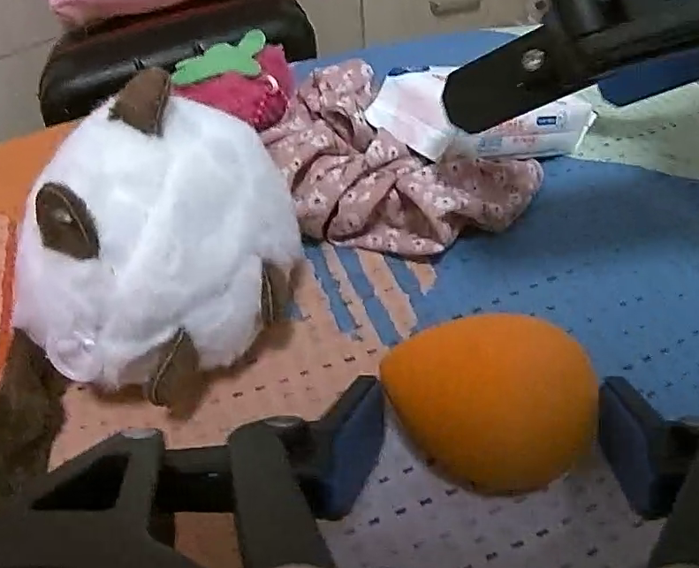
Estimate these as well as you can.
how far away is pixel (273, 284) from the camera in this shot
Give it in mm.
172
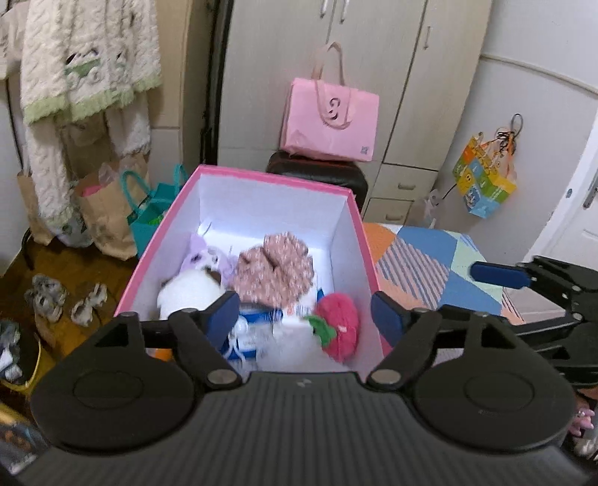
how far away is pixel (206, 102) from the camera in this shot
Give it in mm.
1110
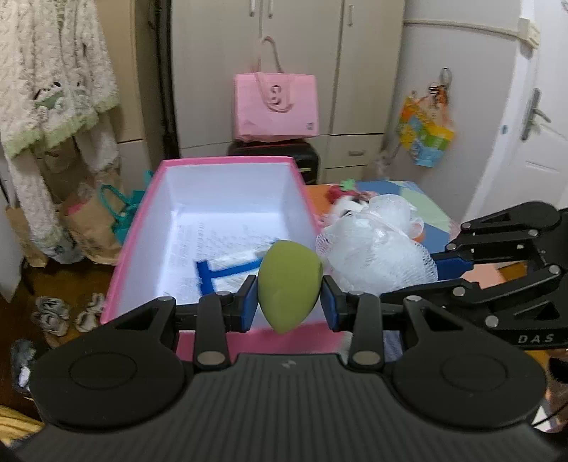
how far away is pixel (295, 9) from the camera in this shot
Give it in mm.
795
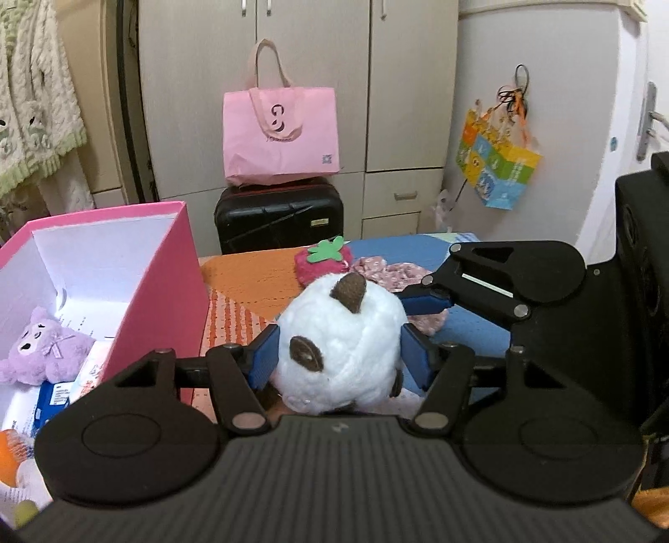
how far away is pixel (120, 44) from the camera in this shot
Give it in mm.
423
